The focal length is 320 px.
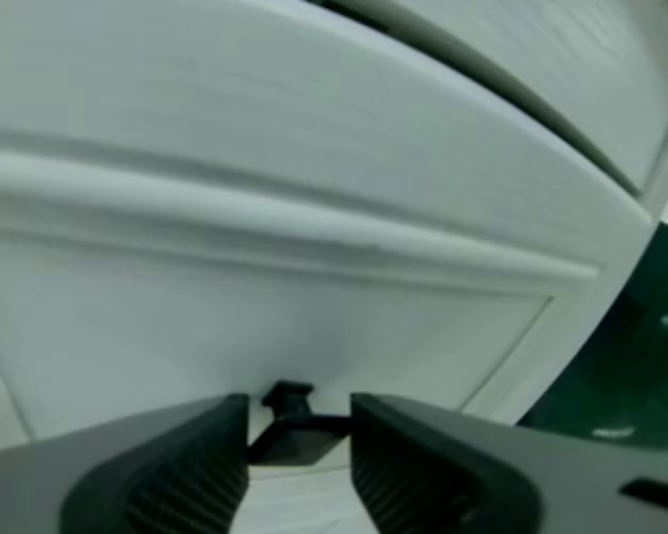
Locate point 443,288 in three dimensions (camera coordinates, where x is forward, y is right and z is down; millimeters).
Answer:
(111, 38, 8)

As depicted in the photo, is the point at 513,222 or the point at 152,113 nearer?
the point at 152,113

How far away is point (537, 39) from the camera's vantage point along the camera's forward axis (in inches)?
2.69

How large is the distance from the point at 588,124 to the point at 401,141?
93 millimetres

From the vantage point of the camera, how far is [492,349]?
141mm

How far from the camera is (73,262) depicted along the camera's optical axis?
64mm

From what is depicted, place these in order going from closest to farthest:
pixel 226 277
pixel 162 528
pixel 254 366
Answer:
pixel 162 528
pixel 226 277
pixel 254 366

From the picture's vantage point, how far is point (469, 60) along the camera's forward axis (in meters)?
0.07

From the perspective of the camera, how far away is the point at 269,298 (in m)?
0.09

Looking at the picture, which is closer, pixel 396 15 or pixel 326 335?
pixel 396 15

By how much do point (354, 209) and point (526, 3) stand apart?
2.82 inches

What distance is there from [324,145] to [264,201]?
18mm

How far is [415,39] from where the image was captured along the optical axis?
6.8 centimetres

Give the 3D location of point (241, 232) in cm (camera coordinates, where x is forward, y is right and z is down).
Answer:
(7.0, -2.1, -0.8)

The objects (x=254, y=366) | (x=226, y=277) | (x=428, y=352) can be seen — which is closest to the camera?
(x=226, y=277)

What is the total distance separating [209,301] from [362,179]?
52mm

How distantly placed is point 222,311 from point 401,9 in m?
0.09

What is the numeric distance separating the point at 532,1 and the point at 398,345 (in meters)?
0.12

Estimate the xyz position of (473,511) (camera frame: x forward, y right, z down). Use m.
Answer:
(0.050, 0.026, 0.045)

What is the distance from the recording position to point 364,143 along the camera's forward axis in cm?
7.0

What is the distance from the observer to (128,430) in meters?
0.06

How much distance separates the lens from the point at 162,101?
0.163 feet

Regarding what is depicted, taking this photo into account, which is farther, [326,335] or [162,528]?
[326,335]
